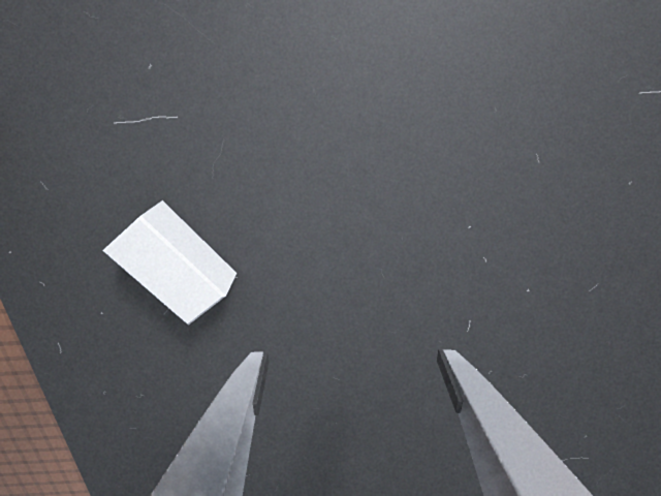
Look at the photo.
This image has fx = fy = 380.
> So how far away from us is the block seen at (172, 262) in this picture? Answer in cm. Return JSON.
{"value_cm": 21.2}
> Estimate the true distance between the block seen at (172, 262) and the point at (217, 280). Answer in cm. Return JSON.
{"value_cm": 2.7}
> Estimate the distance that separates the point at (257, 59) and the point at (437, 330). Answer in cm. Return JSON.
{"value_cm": 21.0}
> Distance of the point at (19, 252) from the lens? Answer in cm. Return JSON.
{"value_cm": 24.3}
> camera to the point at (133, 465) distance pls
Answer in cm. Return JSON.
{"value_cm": 32.1}
